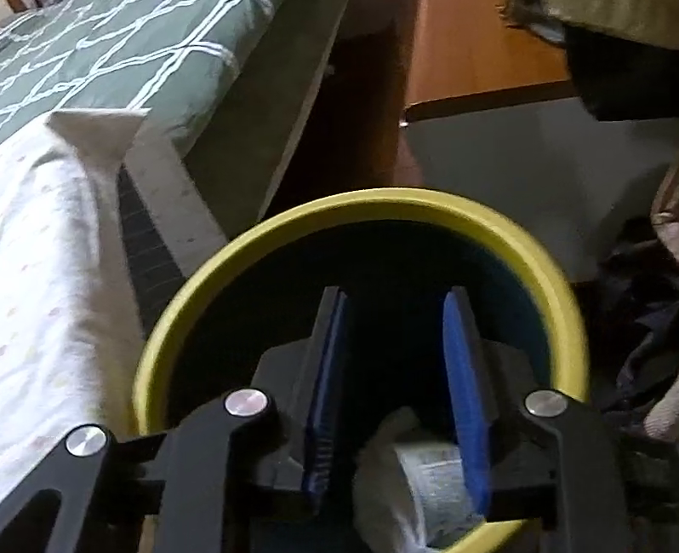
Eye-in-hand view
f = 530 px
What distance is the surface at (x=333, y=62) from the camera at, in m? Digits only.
2.005
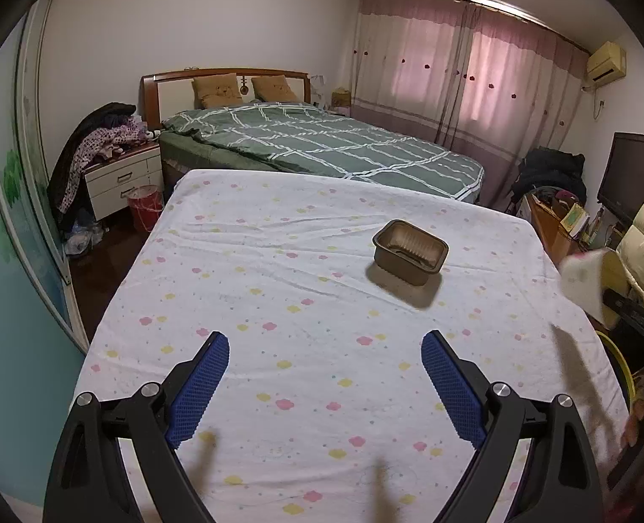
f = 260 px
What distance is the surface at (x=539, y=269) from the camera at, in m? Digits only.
0.305
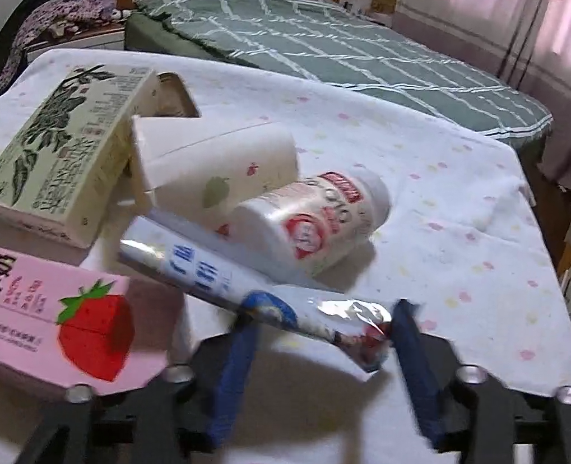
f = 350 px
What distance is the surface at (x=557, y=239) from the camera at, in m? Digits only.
1.580
